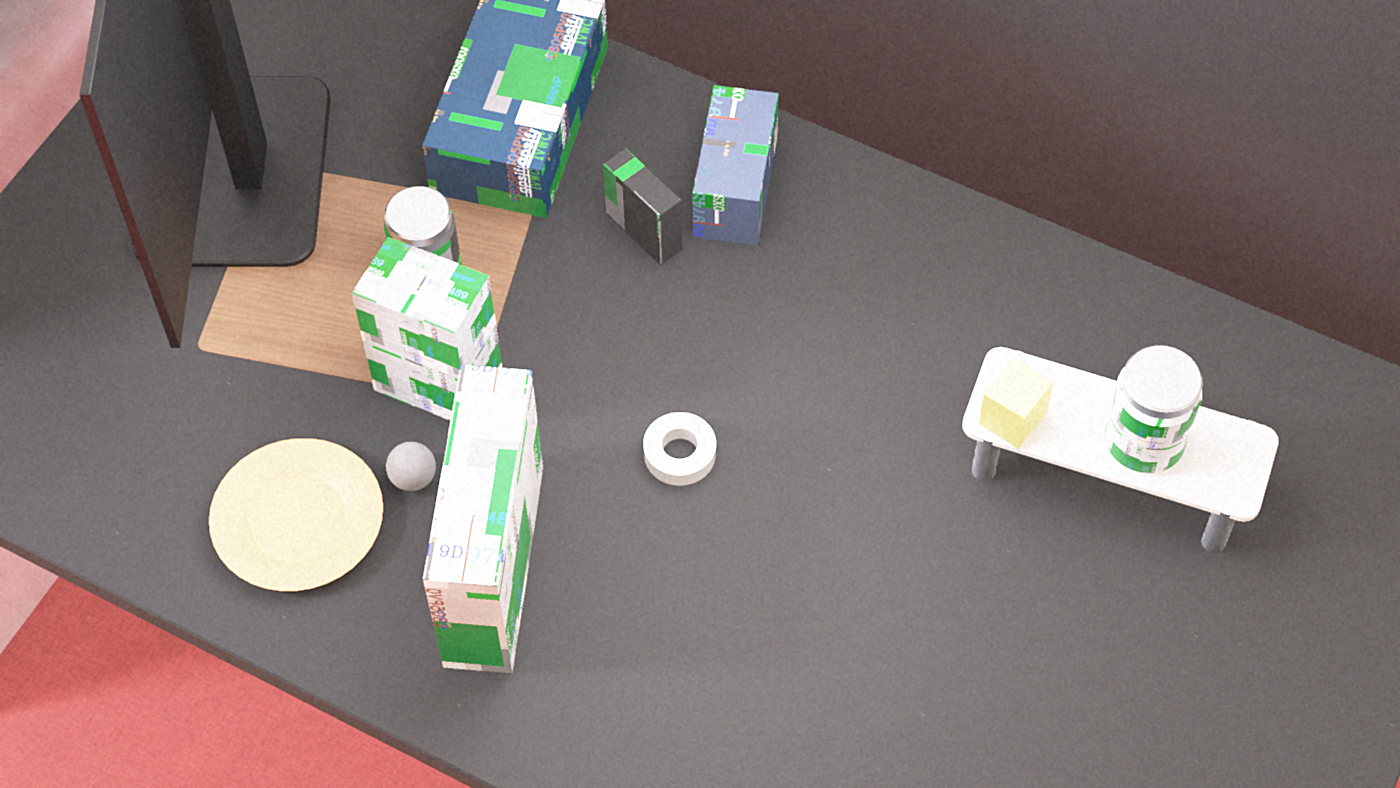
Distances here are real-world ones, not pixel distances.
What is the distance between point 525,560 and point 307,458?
0.736 feet

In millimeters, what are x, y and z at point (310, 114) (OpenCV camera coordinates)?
(-374, -268, 2285)

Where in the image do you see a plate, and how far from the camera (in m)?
[296,514], 2.067 m

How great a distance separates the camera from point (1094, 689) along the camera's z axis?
198.2 cm

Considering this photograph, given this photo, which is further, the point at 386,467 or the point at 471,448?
the point at 386,467

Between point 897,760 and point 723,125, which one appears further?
point 723,125

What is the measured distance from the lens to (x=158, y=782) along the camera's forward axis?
270.8 centimetres

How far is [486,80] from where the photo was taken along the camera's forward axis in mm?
2221

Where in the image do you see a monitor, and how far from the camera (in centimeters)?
(164, 136), 195.5 centimeters

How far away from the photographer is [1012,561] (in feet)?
6.71

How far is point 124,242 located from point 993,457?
0.83m

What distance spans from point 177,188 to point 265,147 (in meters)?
0.26

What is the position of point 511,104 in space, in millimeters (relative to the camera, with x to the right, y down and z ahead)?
(-175, -268, 2207)

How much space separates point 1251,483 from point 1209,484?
0.04 meters

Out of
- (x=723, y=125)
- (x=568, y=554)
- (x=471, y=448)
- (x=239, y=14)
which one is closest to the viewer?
(x=471, y=448)

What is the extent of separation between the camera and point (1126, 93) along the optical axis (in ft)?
7.55

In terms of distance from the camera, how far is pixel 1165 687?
6.505ft

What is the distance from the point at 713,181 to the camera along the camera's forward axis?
2166 mm

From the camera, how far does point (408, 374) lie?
207.9 centimetres
